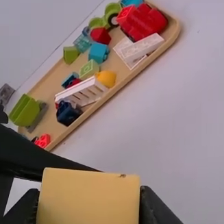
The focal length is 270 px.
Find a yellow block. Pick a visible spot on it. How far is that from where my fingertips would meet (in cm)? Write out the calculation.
Where the fingertips would meet: pixel (88, 203), depth ~ 9.5 cm
Yellow block: pixel (89, 200), depth ~ 8.4 cm
Forward = object depth - fingertip depth = 8.4 - 9.5 = -1.1 cm
Right of the fingertips ~ 0.0 cm
Down from the fingertips ~ -0.5 cm
Total distance = sqrt(forward**2 + right**2 + down**2) = sqrt((-1.1)**2 + 0.0**2 + (-0.5)**2) = 1.2 cm
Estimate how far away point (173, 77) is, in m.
0.35
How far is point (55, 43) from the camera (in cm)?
77.0
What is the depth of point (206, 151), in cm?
25.6
